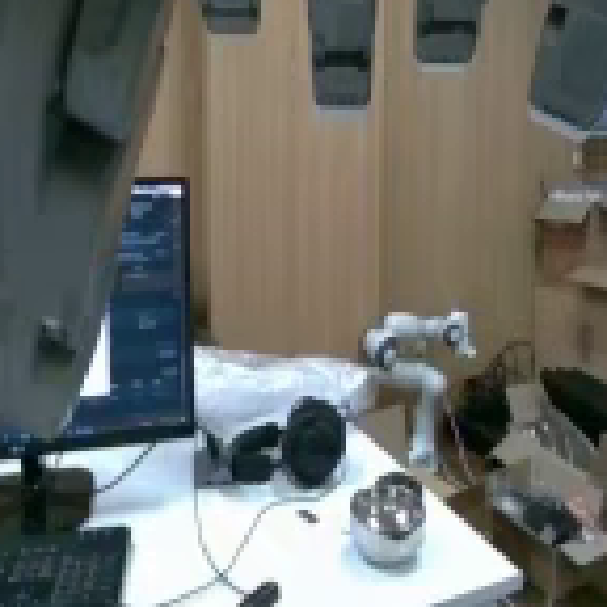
line length point <276, 444> to point <440, 364> (meters): 2.4
range to point <217, 229> (meters): 2.5
point <436, 107> compared to point <276, 444>, nearer: point <276, 444>
point <465, 292> distance from viewpoint (meters): 3.4
point <440, 364> depth (from camera) (meters): 3.4
